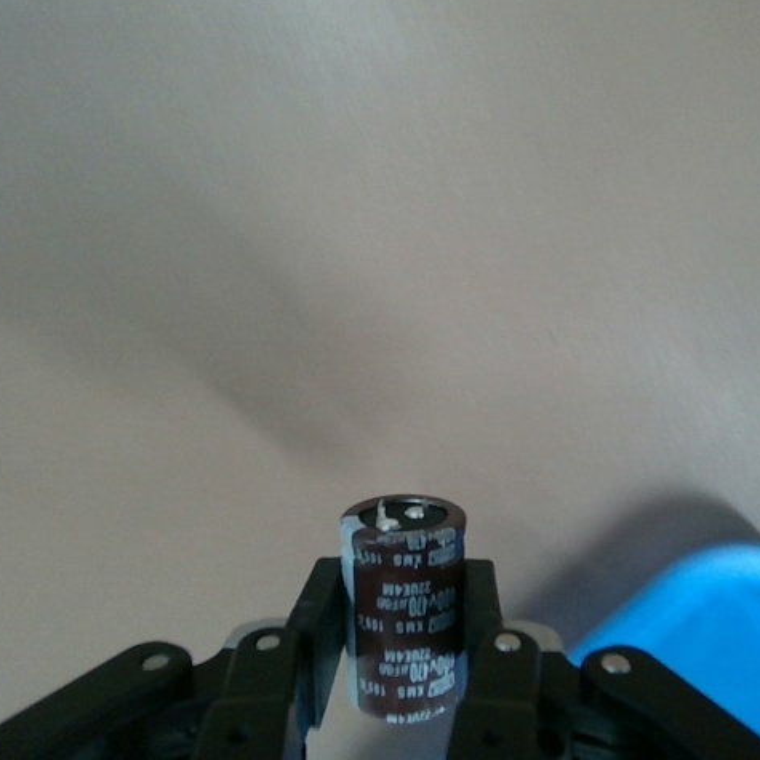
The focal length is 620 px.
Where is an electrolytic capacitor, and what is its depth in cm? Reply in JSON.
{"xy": [402, 608], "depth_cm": 14.3}
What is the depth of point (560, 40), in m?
0.21
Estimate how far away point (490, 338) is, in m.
0.24
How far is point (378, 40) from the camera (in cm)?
21.7
